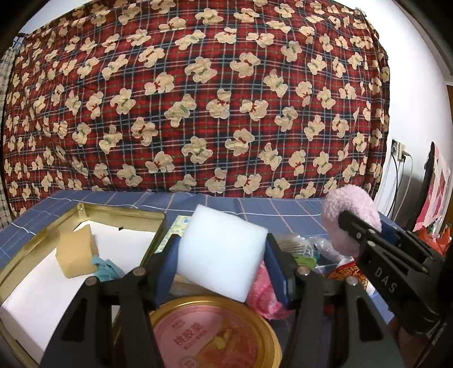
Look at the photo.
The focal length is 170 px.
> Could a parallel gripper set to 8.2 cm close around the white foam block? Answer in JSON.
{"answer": true}
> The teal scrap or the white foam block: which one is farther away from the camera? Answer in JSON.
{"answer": "teal scrap"}
